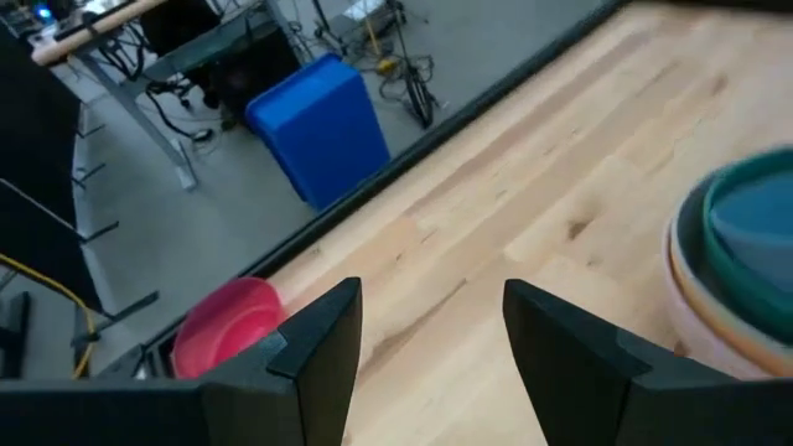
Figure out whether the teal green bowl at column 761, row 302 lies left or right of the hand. right
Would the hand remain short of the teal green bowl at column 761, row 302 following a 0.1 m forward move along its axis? no
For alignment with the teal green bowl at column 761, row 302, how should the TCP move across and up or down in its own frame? right 0.174 m and down 0.050 m
